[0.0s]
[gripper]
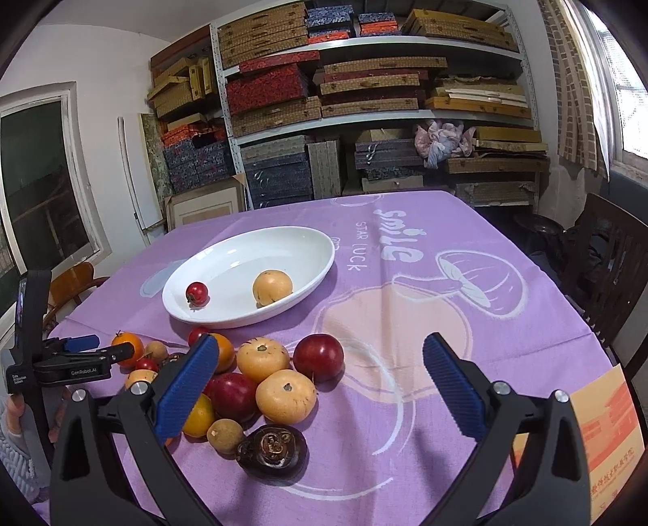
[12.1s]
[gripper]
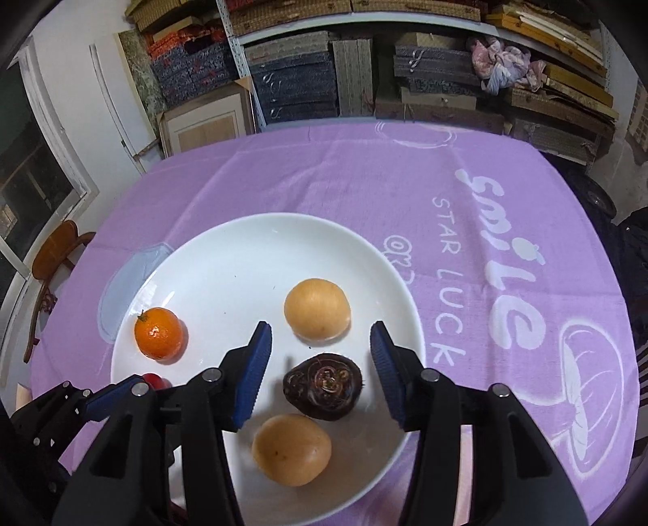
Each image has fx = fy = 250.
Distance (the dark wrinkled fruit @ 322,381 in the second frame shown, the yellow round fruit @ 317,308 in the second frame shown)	4.6 cm
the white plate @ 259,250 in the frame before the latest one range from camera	43.1 cm
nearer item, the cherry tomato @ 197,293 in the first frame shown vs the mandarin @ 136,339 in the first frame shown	the mandarin
